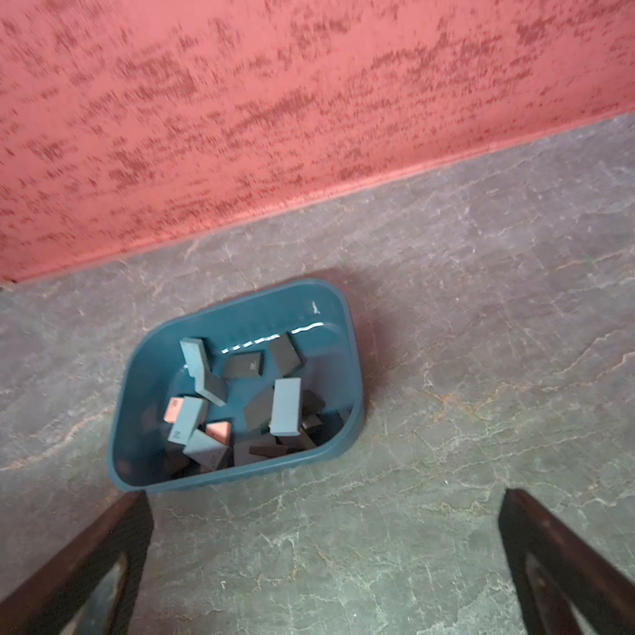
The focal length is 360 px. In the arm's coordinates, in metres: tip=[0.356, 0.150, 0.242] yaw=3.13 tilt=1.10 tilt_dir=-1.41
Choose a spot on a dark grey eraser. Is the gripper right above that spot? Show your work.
Dark grey eraser: pixel (282, 349)
Spot straight below the gripper: (421, 558)
Offset right in the picture ≈ -0.121 m
Offset up in the picture ≈ 0.182 m
Picture right, in the arm's axes = (cos(yaw), sin(yaw)) = (cos(3.13), sin(3.13)) = (-1.000, 0.012)
Picture up, in the arm's axes = (-sin(yaw), cos(yaw)) = (-0.012, -1.000)
Move = offset right × picture right + offset up × picture up = -0.121 × (-1.000, 0.012) + 0.182 × (-0.012, -1.000) = (0.119, -0.183) m
New position = tip + move = (0.356, 0.150) + (0.119, -0.183) = (0.475, -0.033) m
Length of the move = √(0.119² + (-0.183)²) = 0.218 m
Lined up (within 0.02 m)? 0.218 ≥ 0.02, so no
